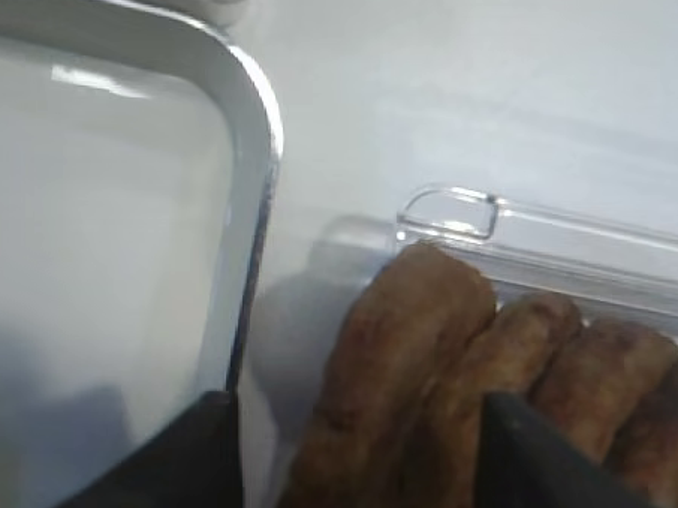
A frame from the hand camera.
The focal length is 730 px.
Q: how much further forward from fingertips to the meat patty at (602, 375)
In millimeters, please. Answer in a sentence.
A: The gripper's remaining advance to be level with the meat patty at (602, 375) is 34 millimeters.
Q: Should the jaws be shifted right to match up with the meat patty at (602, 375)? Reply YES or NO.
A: YES.
